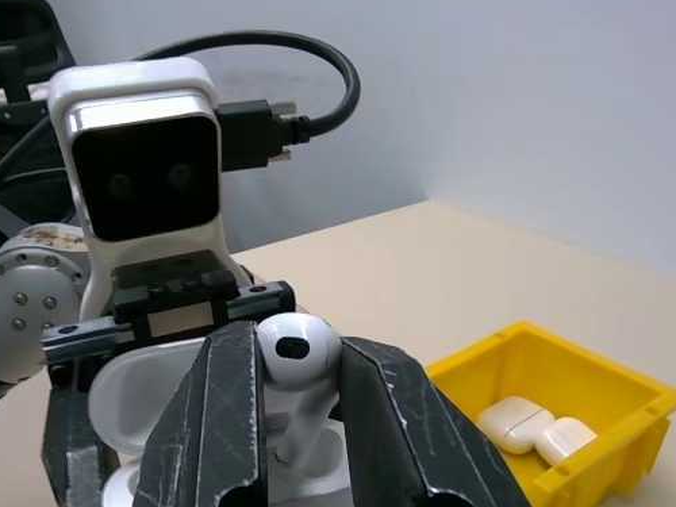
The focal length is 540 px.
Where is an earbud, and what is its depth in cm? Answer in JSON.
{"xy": [300, 346], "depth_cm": 9.8}
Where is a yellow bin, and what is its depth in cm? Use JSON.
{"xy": [523, 361], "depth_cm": 40.4}
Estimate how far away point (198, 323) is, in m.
0.15
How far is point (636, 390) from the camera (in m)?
0.34
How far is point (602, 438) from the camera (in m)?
0.31
